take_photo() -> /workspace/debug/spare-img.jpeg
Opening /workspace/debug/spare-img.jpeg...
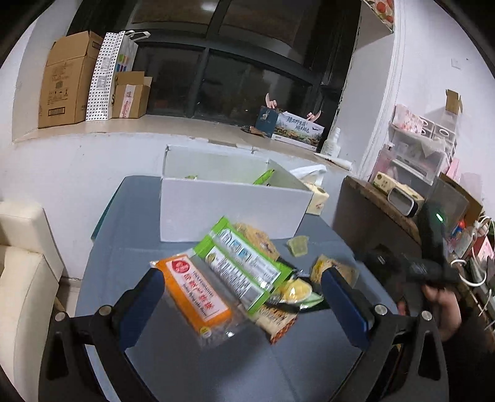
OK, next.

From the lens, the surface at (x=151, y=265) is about 10 inches away.
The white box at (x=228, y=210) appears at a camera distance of 12 inches.
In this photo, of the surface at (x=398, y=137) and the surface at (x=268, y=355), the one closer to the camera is the surface at (x=268, y=355).
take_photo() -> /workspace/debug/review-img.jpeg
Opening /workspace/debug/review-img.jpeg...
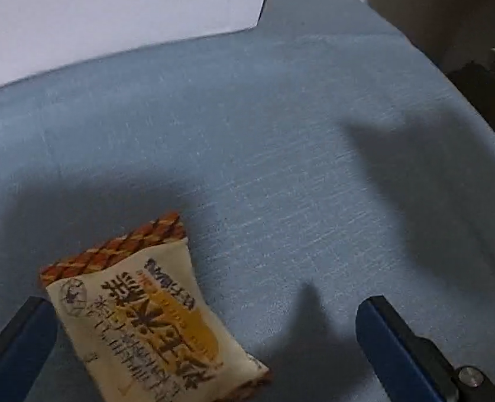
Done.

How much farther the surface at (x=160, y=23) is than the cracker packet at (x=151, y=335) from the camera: 4 inches.
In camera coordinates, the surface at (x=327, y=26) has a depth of 11 inches.
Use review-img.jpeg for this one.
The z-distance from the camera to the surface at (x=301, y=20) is 11 inches.
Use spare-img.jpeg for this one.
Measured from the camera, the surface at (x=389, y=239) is 41 inches away.
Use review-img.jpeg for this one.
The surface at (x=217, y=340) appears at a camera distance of 4 inches.
